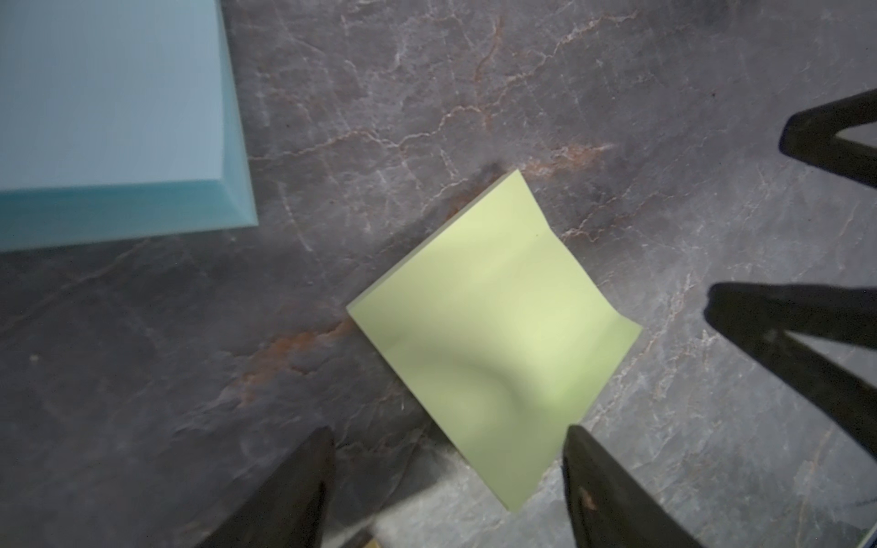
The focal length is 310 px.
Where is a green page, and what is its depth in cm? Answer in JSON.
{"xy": [494, 326], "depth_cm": 11.2}
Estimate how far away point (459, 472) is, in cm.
11.4
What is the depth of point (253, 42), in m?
0.093
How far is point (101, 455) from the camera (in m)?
0.079
